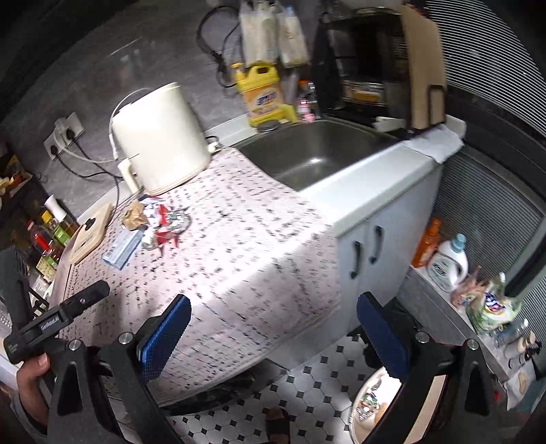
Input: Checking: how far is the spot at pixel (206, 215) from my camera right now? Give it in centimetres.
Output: about 37.5 cm
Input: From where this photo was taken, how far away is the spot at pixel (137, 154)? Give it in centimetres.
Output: about 39.7 cm
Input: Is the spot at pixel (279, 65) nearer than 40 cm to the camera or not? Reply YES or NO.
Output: NO
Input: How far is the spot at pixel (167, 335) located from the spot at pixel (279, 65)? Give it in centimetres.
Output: about 79.4 cm
